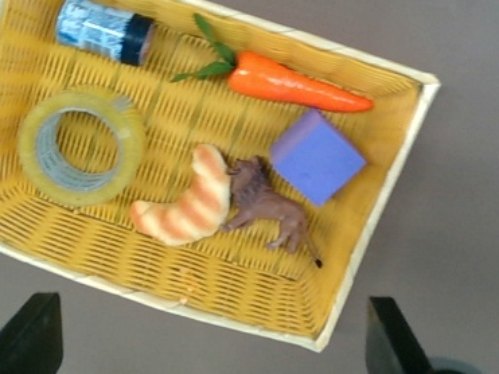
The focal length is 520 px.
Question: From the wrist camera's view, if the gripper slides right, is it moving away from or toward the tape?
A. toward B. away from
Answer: B. away from

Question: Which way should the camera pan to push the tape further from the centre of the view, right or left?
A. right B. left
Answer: A. right

